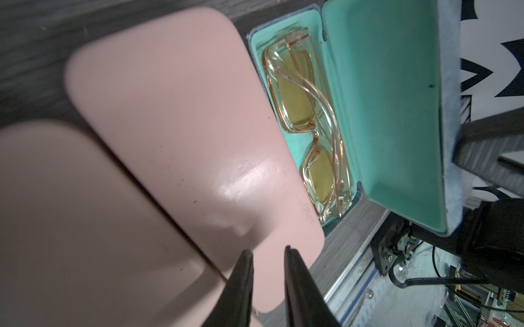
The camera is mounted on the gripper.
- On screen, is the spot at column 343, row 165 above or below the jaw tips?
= Above.
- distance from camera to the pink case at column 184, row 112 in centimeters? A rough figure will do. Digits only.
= 7
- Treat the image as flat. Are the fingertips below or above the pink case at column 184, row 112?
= Below.
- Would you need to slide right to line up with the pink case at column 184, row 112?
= No.
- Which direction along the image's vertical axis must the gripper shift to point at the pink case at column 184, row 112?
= up
